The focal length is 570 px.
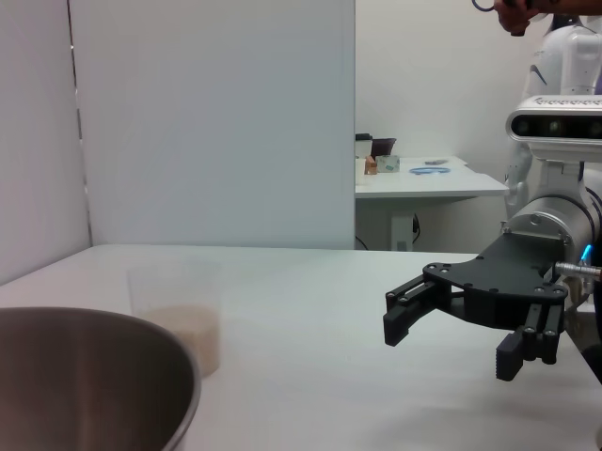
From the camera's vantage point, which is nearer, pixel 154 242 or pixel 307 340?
pixel 307 340

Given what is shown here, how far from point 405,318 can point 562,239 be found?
115 mm

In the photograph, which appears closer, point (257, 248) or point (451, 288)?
point (451, 288)

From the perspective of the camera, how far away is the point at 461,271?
0.345m

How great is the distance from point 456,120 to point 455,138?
0.077m

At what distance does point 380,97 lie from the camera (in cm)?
254.1

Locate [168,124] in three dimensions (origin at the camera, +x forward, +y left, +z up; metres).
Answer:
(0.804, 0.176, 0.145)

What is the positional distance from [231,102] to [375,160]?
4.842 ft

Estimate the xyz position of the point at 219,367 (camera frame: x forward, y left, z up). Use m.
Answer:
(0.439, 0.057, -0.107)

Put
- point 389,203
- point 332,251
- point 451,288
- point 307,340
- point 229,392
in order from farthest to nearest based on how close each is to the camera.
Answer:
1. point 389,203
2. point 332,251
3. point 307,340
4. point 229,392
5. point 451,288

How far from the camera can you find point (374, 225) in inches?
71.21

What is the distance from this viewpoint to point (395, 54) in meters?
2.481

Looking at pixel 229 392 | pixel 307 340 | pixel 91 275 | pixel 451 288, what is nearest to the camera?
pixel 451 288

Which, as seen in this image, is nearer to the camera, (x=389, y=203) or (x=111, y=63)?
(x=111, y=63)

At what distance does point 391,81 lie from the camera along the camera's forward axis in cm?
251.3

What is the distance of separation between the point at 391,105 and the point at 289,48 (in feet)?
6.126

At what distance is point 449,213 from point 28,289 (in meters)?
1.979

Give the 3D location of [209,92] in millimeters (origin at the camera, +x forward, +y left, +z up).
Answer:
(782, 116, 185)

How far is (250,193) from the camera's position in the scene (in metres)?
0.804

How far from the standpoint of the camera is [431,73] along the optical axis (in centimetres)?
246.9

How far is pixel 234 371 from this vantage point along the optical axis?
432 mm

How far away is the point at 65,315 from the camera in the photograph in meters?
0.360

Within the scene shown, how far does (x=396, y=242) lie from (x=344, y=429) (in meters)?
1.471
